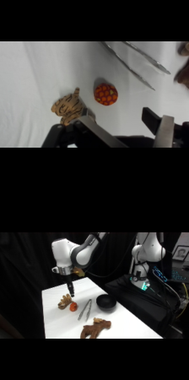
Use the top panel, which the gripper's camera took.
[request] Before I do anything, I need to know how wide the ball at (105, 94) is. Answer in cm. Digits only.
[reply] 6.5
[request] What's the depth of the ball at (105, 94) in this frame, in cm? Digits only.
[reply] 27.2
